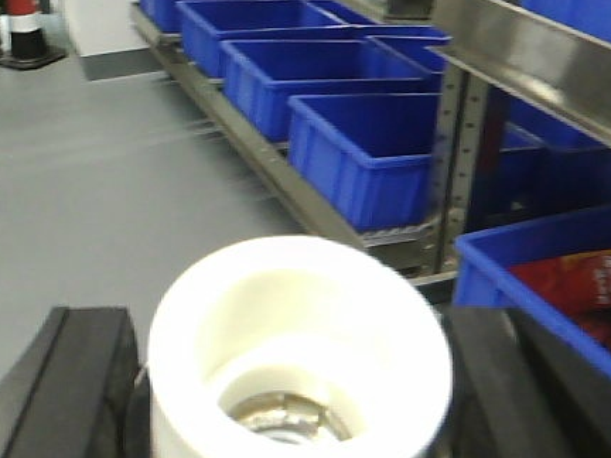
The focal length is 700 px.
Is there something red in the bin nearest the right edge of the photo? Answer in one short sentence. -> Yes, there is something red in that bin.
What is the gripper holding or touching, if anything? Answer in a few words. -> A white hollow cylindrical object
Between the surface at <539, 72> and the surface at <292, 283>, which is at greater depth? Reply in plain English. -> The surface at <539, 72> is the farther one.
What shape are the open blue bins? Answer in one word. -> Rectangular
